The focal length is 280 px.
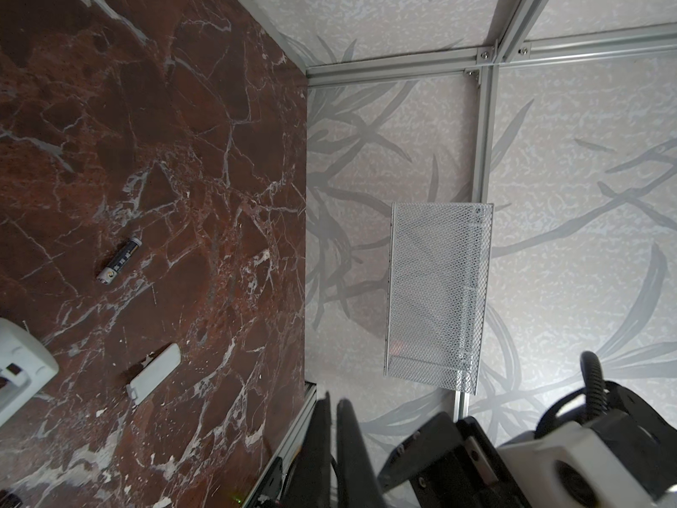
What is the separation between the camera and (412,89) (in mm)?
616

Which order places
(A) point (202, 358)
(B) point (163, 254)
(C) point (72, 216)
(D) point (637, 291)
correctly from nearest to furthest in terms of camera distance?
(C) point (72, 216) < (B) point (163, 254) < (A) point (202, 358) < (D) point (637, 291)

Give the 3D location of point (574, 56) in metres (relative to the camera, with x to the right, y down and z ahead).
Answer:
(0.428, -0.334, 0.521)

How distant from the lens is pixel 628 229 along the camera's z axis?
21.66 inches

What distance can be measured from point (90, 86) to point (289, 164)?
350mm

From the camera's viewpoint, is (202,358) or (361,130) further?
(361,130)

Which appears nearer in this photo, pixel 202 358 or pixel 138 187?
pixel 138 187

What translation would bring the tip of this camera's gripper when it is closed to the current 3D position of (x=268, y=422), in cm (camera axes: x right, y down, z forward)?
(-12.9, 24.4, 43.8)

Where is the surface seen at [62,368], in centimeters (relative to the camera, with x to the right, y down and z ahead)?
(-20.8, 8.1, 21.1)

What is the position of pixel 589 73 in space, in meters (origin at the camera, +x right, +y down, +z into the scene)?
(0.464, -0.313, 0.532)

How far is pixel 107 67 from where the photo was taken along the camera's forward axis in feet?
0.742

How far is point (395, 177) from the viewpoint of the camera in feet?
2.142

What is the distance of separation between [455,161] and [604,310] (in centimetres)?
40.7

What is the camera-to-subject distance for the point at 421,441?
0.633ft

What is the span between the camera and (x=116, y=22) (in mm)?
231

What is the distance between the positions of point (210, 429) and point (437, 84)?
2.312 ft

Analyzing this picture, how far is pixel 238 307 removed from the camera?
16.55 inches

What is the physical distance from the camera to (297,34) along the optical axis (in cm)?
52.8

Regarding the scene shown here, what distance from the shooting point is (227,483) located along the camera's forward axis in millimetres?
422

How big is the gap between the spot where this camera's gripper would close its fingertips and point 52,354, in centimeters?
23.4

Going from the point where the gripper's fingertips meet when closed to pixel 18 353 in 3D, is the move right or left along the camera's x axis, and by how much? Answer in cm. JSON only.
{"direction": "left", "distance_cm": 19.1}

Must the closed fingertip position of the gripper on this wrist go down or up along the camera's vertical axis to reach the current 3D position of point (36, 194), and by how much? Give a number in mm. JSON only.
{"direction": "up", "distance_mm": 88}

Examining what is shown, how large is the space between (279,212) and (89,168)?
1.028 feet

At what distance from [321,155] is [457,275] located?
40.7cm

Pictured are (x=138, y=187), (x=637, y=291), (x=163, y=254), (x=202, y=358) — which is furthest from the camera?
(x=637, y=291)

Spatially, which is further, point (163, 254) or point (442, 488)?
point (163, 254)

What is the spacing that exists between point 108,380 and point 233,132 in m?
0.295
